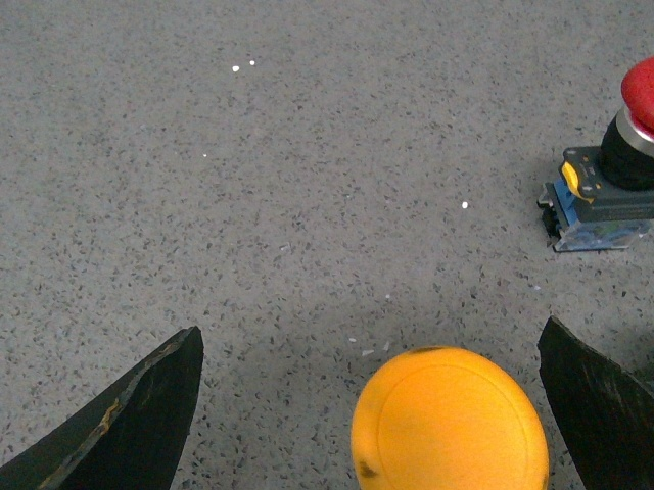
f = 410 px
What two moves in the plane perpendicular to the gripper's axis would put the TCP in line with the red button? Give it in millimeters. Answer: 92mm to the right, 53mm up
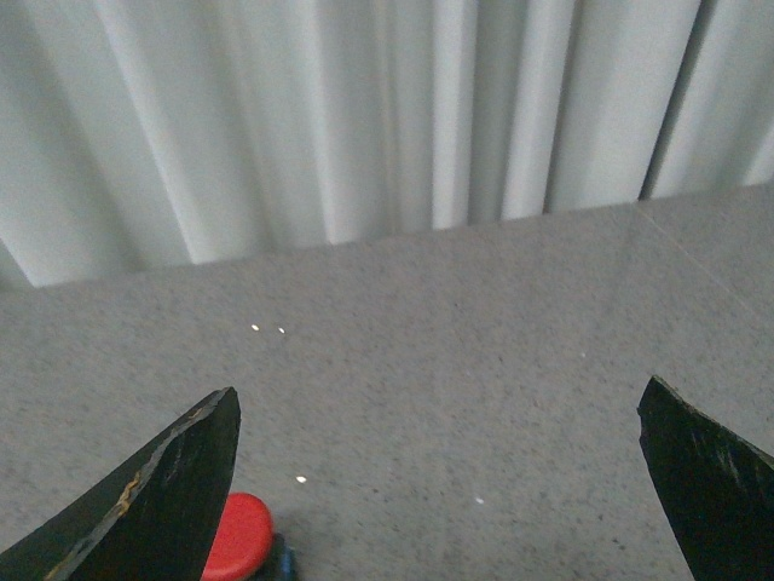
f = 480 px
What two moves in the plane perpendicular to the gripper's axis would put the TCP in line with the red button? Give it in millimeters. Answer: 68mm to the left, 117mm down
